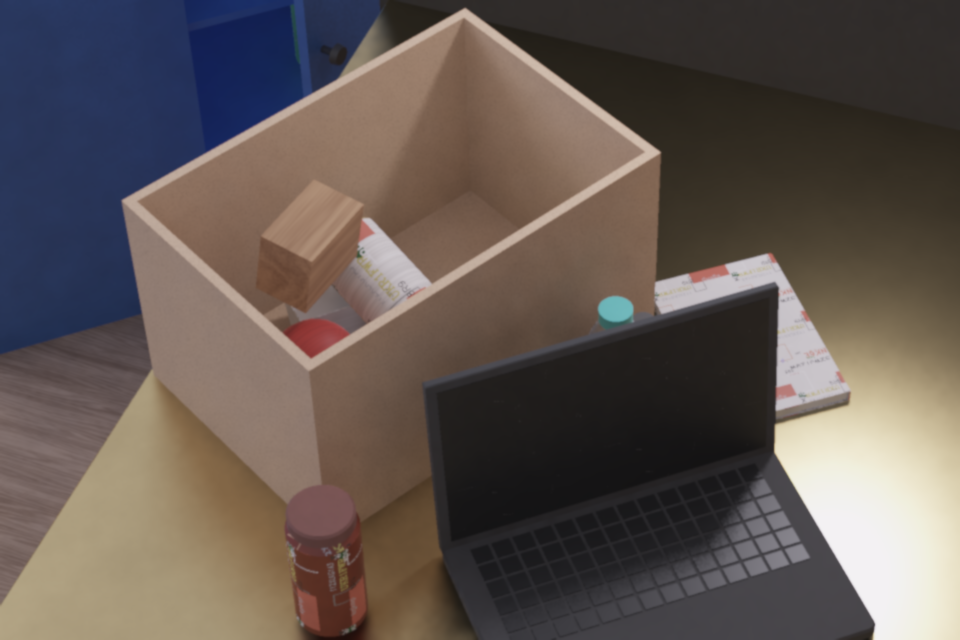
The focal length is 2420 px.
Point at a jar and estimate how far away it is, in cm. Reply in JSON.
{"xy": [326, 560], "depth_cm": 191.6}
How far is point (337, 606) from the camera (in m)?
1.962
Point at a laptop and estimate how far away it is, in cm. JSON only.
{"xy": [634, 488], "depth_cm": 207.6}
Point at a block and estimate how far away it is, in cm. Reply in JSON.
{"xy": [309, 246], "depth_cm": 203.4}
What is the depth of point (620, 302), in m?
2.091
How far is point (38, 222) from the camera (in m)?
3.273
